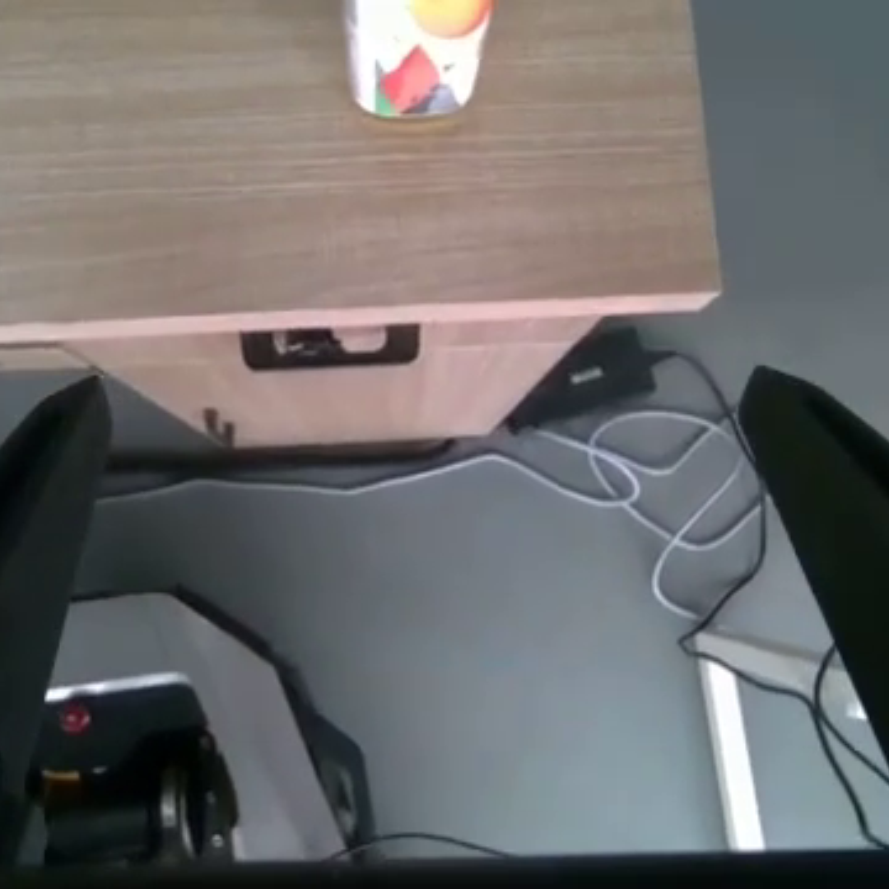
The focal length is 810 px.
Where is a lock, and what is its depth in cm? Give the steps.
Location: (300, 346)
Edge pixels: (243, 352), (419, 344)
Apparent size = sqrt((419 - 243)^2 + (352 - 344)^2) = 176 px
Actual size ≈ 10.4 cm
Depth = focal length * actual size / apparent size = 810 * 10.4 / 176 = 47.9 cm
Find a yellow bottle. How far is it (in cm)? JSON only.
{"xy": [423, 50], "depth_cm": 33.4}
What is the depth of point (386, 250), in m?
0.390
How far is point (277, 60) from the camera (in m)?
0.405
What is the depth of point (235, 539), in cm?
107.9
